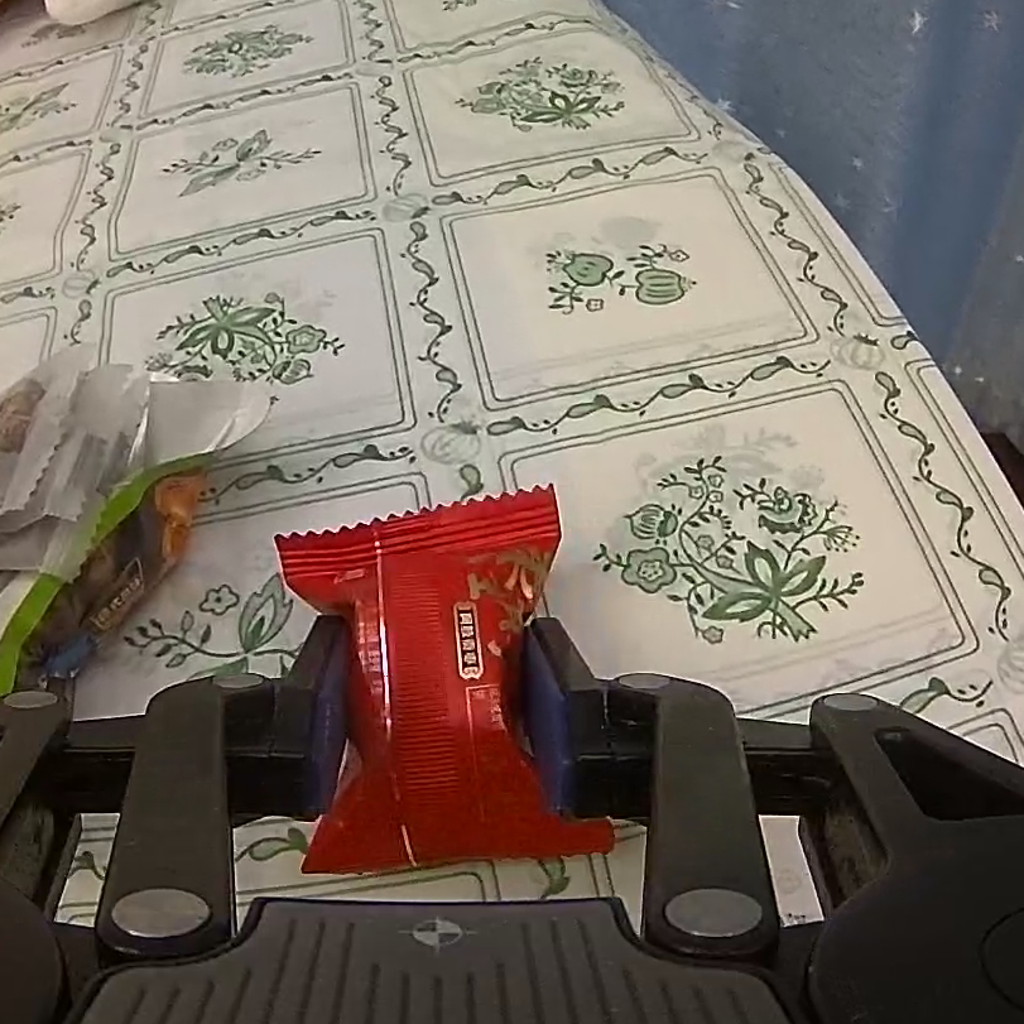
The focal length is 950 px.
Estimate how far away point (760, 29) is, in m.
0.68
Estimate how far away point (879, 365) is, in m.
0.21
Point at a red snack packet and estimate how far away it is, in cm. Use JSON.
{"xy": [434, 592], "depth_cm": 13.6}
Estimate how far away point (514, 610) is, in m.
0.14
